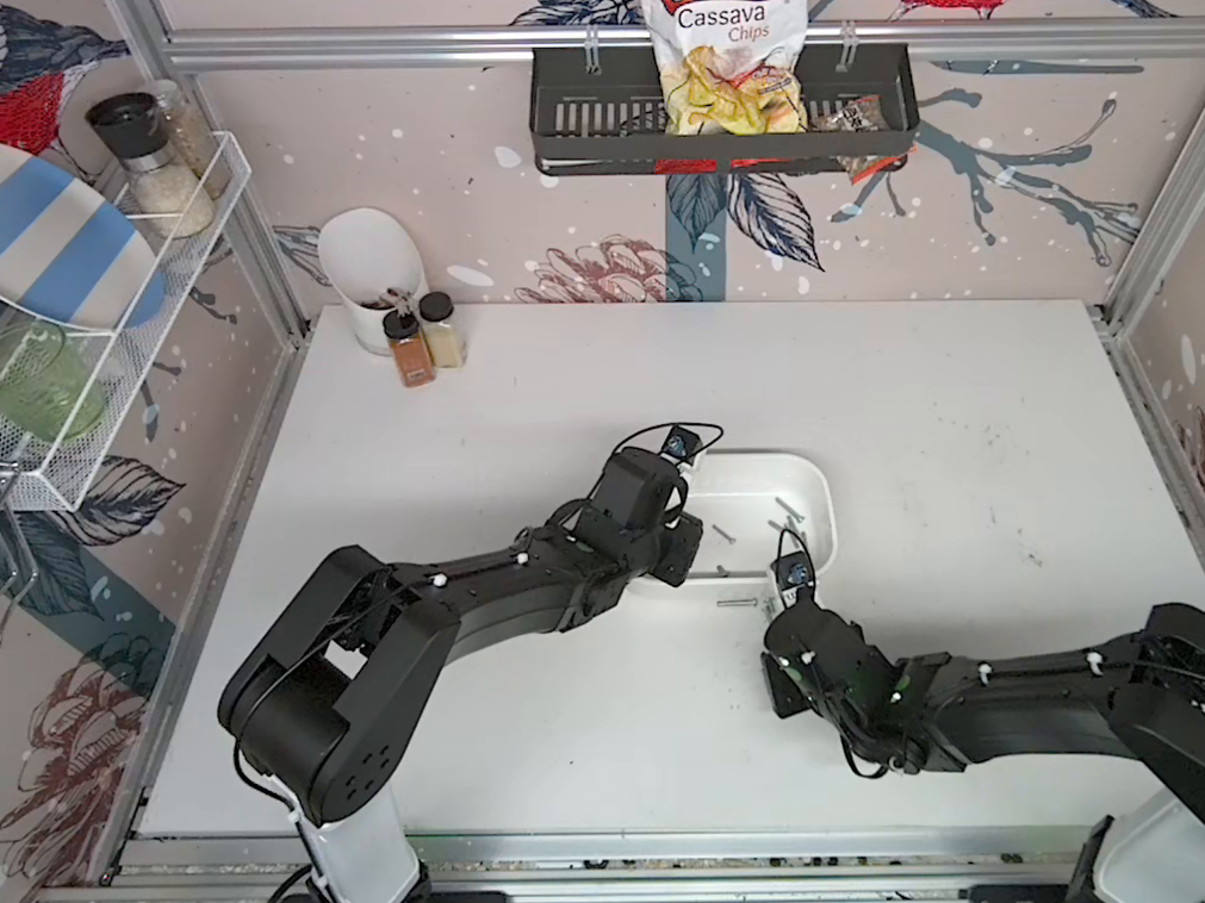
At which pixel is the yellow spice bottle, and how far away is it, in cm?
(440, 327), 112.2 cm
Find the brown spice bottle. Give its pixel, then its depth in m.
(415, 363), 1.129 m
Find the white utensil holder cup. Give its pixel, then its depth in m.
(370, 257), 1.129 m
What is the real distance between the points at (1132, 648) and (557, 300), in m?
0.912
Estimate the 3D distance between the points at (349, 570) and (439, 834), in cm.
43.1
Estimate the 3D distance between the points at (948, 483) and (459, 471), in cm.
61.0
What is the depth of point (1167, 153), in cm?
110.8
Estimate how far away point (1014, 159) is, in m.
1.127
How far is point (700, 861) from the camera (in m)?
0.809
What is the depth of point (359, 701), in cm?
47.4
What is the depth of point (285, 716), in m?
0.473
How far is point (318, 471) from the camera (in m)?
1.086
